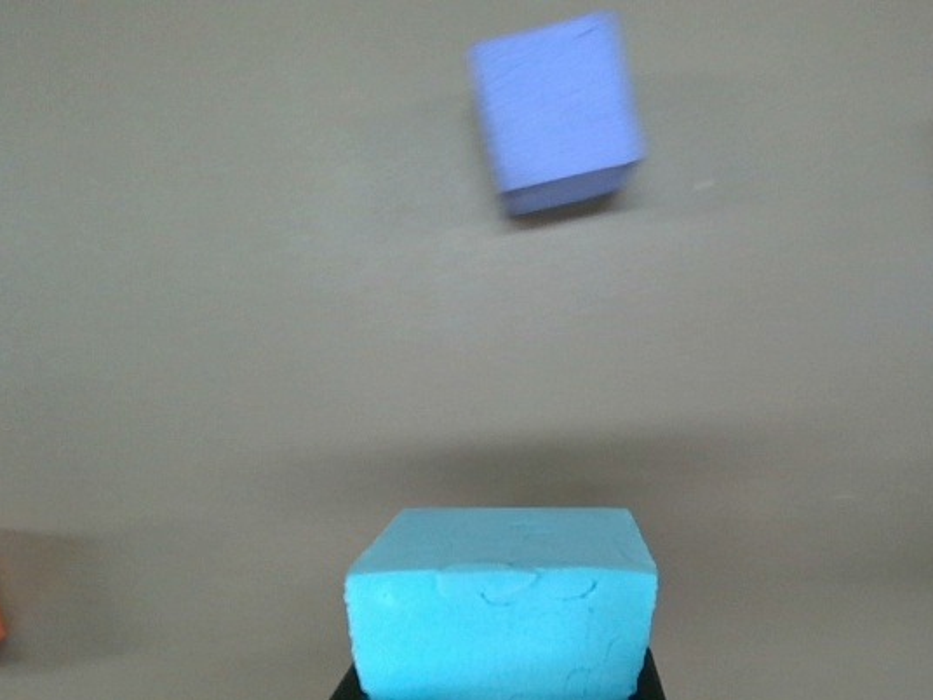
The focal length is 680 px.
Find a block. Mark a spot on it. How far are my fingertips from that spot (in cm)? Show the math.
Where the fingertips would meet: at (506, 680), depth ≈ 16.4 cm
Block: at (556, 108), depth ≈ 26.9 cm
Ahead = object depth - fingertip depth = 26.9 - 16.4 = 10.5 cm
Right of the fingertips ≈ 1.3 cm
Down from the fingertips ≈ -18.9 cm
Total distance = sqrt(ahead^2 + right^2 + down^2) = sqrt(10.5^2 + 1.3^2 + (-18.9)^2) = 21.7 cm
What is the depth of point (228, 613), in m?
0.352
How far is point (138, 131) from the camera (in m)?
0.319
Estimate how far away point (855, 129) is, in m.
0.334
